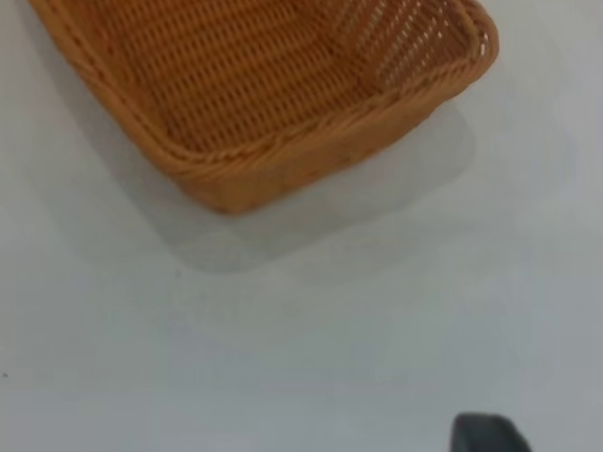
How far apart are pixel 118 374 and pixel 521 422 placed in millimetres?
203

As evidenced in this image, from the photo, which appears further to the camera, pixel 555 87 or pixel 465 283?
pixel 555 87

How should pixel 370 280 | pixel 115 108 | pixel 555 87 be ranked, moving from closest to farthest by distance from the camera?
1. pixel 115 108
2. pixel 370 280
3. pixel 555 87

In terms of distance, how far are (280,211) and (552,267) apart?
6.00 inches

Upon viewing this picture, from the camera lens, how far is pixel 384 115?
0.434m

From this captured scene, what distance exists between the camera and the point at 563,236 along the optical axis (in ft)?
1.627

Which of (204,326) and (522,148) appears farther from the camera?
(522,148)

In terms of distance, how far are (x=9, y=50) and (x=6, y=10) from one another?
35mm

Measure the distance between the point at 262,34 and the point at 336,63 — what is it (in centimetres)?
5.1

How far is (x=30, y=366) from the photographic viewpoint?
436 mm

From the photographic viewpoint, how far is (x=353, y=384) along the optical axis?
1.446 feet

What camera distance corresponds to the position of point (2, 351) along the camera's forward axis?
0.439m

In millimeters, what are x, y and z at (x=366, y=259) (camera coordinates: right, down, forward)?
(36, 19, 481)

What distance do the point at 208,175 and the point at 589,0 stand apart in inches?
13.04

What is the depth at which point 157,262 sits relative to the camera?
47.2 cm

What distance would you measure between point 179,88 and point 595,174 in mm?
250

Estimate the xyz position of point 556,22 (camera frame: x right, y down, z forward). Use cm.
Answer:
(16.5, -13.2, 58.4)

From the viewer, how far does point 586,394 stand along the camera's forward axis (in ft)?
1.462

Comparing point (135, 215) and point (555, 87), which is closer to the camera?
point (135, 215)

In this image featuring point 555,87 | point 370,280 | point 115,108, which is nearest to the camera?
point 115,108

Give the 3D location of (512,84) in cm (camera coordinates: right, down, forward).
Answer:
(13.1, -8.8, 55.4)

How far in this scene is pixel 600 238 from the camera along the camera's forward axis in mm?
497

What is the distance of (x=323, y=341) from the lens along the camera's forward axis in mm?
452
